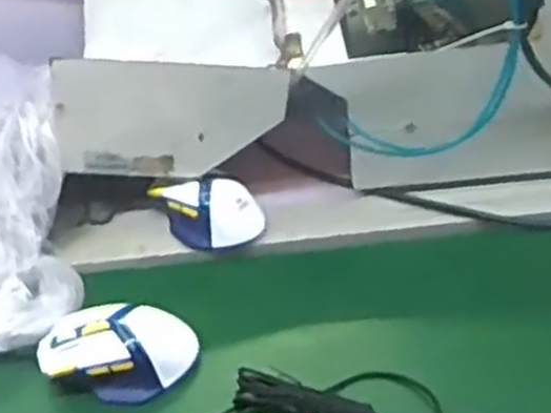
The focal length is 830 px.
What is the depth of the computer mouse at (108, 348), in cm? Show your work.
Edge pixels: (37, 346), (198, 361)
True span ≈ 12.5 cm
Span in pixels = √((198 - 37)² + (361 - 346)²) = 162 px
Distance = focal length · true span / span in pixels = 830 · 12.5 / 162 = 64.0 cm
